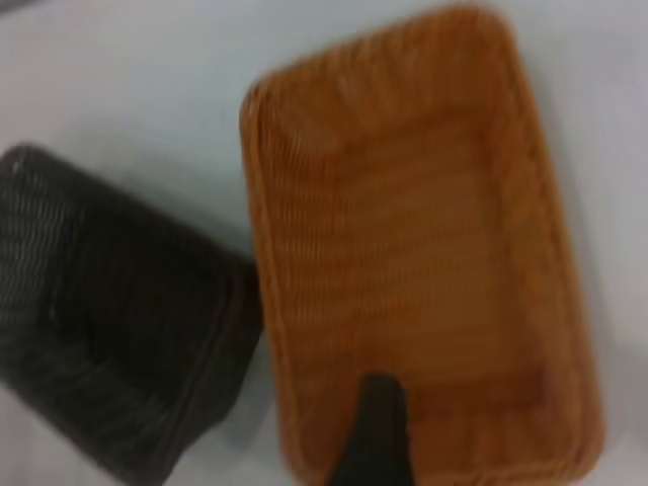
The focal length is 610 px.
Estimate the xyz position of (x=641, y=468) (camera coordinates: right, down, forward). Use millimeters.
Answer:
(210, 144, 404)

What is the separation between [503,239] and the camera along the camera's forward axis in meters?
0.46

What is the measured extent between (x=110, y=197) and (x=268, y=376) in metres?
0.20

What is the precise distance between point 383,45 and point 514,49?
8.5cm

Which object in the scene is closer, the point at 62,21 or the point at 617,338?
the point at 617,338

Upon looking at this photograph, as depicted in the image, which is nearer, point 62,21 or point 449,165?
point 449,165

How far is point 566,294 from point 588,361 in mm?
40

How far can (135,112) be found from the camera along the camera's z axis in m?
0.66

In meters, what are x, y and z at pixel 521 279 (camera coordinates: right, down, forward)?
(0.147, 0.023, 0.449)

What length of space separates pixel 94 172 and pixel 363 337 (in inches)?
14.18

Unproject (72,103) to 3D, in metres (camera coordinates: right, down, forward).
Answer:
(-0.279, -0.164, 0.703)

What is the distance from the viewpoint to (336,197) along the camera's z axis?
0.52m

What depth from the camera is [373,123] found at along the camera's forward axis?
503 millimetres

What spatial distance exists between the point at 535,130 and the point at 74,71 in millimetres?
543

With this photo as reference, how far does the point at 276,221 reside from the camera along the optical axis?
1.453ft

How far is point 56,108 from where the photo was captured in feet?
2.34

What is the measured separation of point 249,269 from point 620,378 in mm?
273

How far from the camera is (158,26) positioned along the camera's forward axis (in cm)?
66.6

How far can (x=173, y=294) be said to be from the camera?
56.8 cm

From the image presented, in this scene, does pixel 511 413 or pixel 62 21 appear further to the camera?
pixel 62 21

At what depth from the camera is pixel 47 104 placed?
28.45 inches
